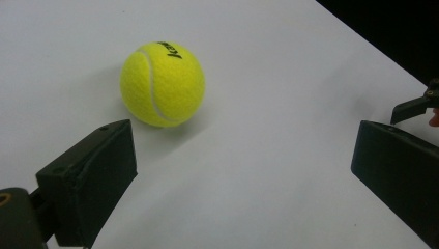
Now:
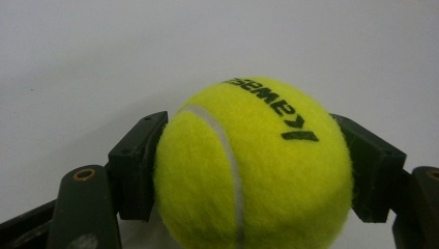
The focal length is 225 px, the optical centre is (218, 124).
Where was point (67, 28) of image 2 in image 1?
[66, 26]
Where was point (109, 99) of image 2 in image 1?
[93, 63]
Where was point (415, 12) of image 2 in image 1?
[292, 28]
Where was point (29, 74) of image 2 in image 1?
[45, 48]
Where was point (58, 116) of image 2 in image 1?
[64, 70]
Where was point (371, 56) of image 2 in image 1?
[258, 50]
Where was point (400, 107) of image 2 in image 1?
[271, 78]
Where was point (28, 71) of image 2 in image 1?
[45, 47]
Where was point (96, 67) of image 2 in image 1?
[85, 47]
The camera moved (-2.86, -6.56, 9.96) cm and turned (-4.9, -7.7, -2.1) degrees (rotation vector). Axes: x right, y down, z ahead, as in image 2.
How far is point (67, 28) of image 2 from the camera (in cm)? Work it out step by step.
In image 1: (66, 26)
Lens distortion: small
Corrected for the turn = (66, 26) rotated by (4.9, 7.7, 2.1) degrees = (105, 6)
Shift in x = 105 − 67 = 38 px
Pixels from centre = 105 − 218 = -113 px
Depth = (focal length × move right − pixels from centre × move ahead) ÷ shift = (225 × (-2.86) − (-113) × 9.96) ÷ 38 = (-643.5 − (-1125.48)) ÷ 38 = 481.98 ÷ 38 = 12.7 cm
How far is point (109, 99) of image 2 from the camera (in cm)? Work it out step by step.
In image 1: (93, 63)
Lens distortion: small
Corrected for the turn = (93, 63) rotated by (4.9, 7.7, 2.1) degrees = (130, 42)
Shift in y = 42 − 99 = -57 px
Pixels from centre = 42 − 124 = -82 px
Depth = (focal length × move down − pixels from centre × move ahead) ÷ shift = (225 × (-6.56) − (-82) × 9.96) ÷ (-57) = (-1476 − (-816.72)) ÷ (-57) = -659.28 ÷ (-57) = 11.6 cm
